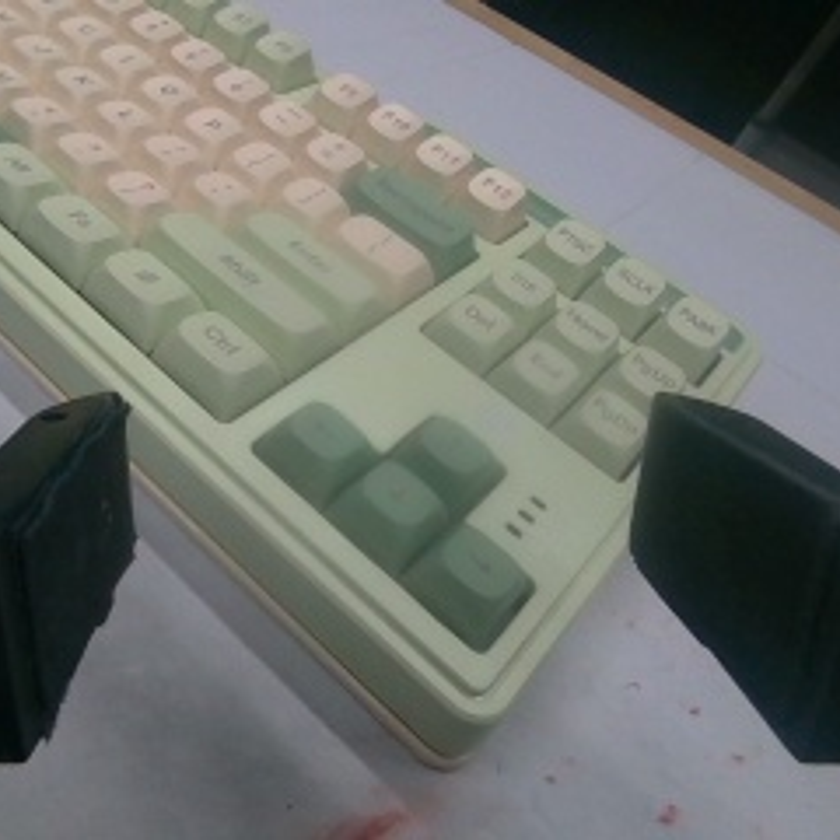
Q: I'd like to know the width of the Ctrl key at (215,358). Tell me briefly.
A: Close to 22 mm.
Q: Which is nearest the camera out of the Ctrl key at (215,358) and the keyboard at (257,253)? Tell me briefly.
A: The Ctrl key is closest.
